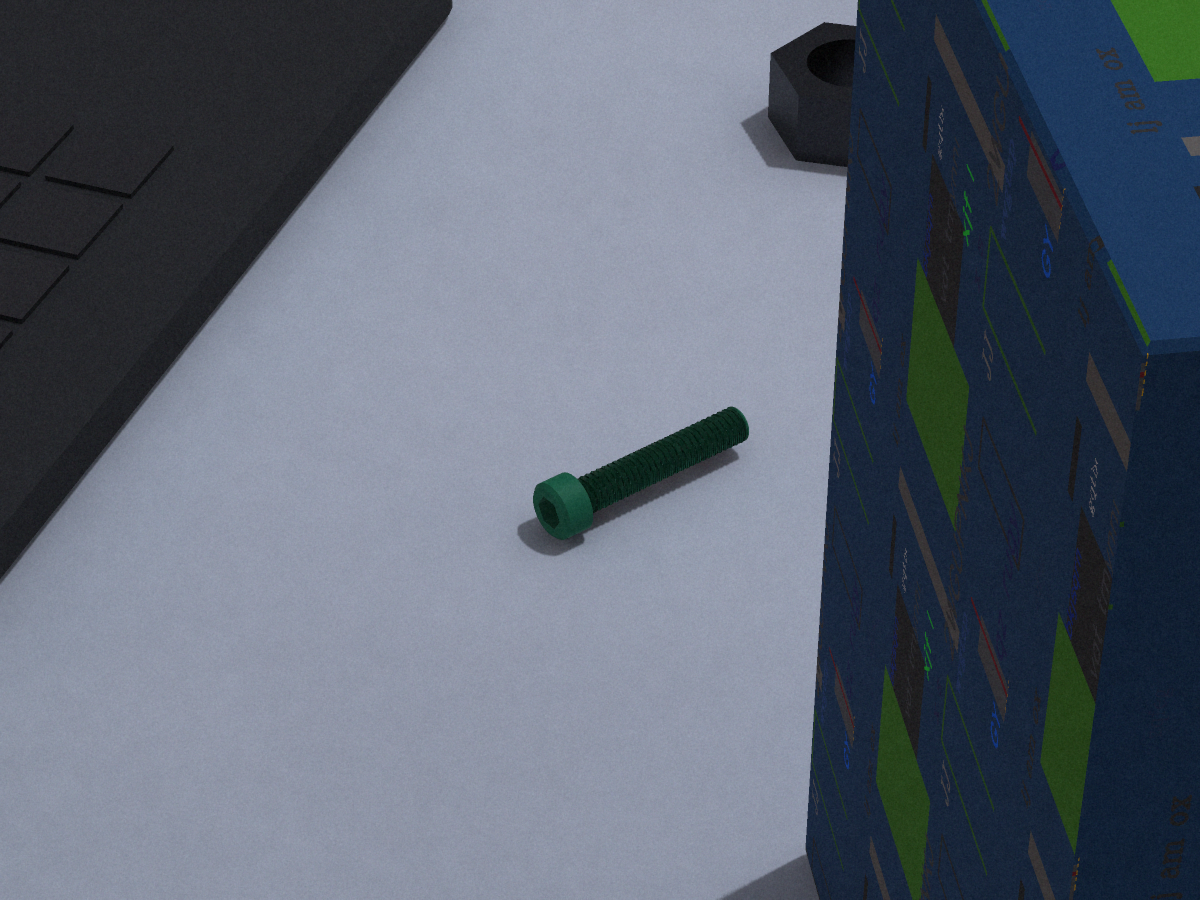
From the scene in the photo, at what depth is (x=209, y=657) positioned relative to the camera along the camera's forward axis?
45.9cm

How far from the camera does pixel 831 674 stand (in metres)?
0.40

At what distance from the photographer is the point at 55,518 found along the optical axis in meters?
0.48

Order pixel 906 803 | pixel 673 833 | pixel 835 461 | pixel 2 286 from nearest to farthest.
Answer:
pixel 906 803, pixel 835 461, pixel 673 833, pixel 2 286

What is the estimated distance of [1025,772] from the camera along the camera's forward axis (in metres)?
0.30

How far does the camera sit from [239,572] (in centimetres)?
47.4

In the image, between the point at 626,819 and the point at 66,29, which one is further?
the point at 66,29

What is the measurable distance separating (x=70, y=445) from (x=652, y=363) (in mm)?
95

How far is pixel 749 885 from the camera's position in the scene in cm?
42.4

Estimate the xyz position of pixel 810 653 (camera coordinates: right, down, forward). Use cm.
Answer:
(3.0, 2.9, 46.0)

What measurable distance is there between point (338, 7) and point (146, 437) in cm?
11.5

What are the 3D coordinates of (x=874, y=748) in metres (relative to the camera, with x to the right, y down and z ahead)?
(0.032, 0.035, 0.375)

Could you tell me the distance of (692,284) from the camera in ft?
1.75

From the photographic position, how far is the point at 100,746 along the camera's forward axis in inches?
17.48

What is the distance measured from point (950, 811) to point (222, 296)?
22.2 cm

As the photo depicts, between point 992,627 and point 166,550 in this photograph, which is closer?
point 992,627

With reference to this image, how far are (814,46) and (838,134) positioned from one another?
20mm
